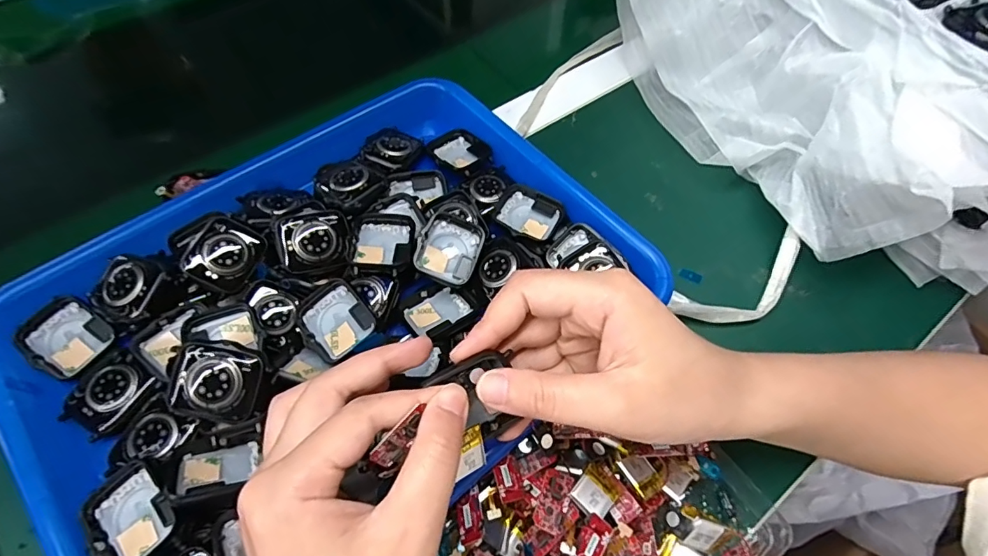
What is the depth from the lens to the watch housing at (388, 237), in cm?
29.4
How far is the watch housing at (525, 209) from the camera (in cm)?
31.8
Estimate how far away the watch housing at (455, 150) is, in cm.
35.2
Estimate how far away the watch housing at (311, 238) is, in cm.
28.7
